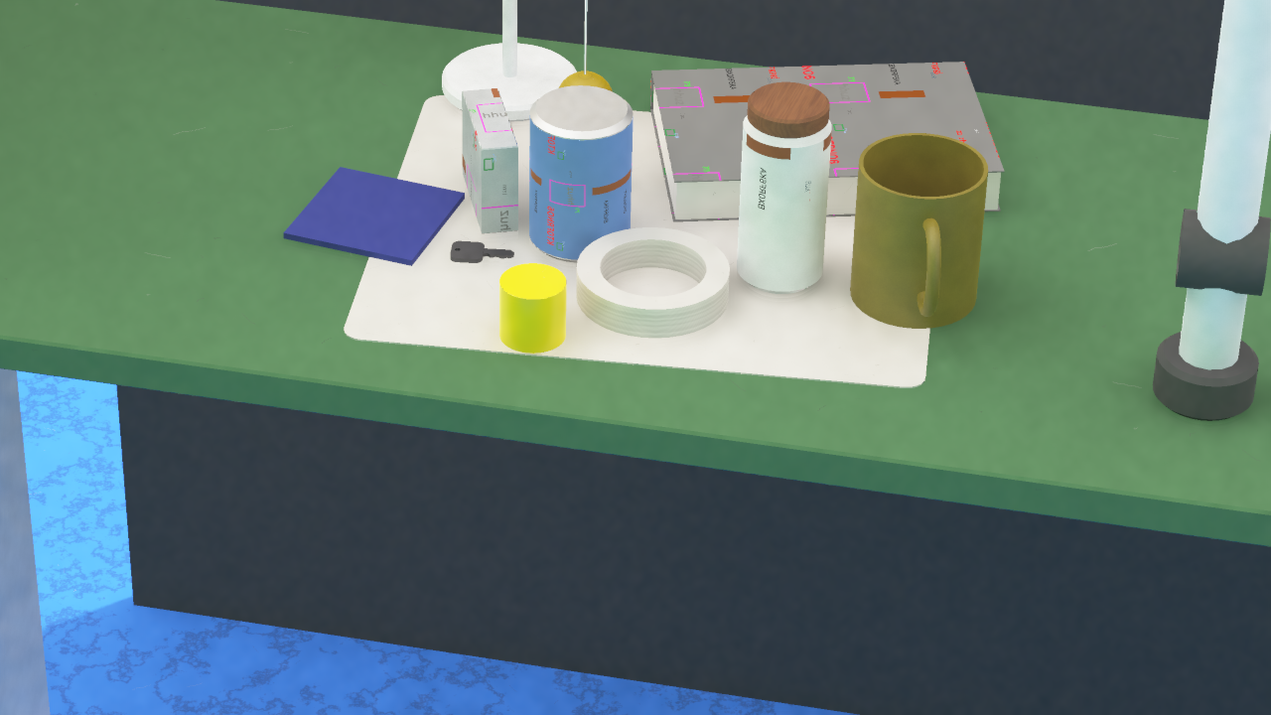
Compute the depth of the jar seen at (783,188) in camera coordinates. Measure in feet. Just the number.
7.7

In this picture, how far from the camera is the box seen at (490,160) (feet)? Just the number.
8.0

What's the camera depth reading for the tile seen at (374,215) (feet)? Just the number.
8.1

